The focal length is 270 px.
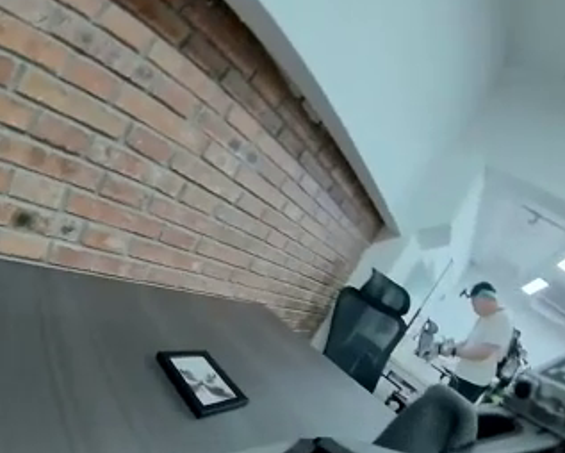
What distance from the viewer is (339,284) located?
5.218ft

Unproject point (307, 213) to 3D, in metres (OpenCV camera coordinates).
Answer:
(0.099, -0.056, 1.112)

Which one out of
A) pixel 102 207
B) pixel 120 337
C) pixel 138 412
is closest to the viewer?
pixel 138 412

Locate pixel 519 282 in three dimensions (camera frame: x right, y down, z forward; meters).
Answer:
(4.714, 0.825, 4.142)

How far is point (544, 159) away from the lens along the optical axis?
1329 millimetres

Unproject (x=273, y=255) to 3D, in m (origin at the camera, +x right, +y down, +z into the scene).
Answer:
(-0.036, 0.114, 1.071)

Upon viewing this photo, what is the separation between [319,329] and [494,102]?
2071mm

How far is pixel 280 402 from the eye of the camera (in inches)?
19.50

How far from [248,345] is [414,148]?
1149mm

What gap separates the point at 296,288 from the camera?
127.7 cm

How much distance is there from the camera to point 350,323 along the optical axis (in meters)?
1.276

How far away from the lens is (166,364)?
1.393ft

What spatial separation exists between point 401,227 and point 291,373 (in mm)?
1185

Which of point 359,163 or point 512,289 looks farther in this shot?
point 512,289

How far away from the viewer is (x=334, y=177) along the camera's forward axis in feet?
3.748

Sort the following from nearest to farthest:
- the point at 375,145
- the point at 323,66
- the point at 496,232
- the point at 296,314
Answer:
the point at 323,66 < the point at 375,145 < the point at 296,314 < the point at 496,232

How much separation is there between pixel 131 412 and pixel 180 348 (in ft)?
0.719

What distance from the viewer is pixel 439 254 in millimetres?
2245

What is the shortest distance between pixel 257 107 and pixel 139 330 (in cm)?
64.3

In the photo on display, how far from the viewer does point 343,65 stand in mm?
731

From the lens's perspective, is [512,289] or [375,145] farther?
[512,289]

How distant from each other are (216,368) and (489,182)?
207.4 cm

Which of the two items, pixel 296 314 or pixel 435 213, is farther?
pixel 435 213
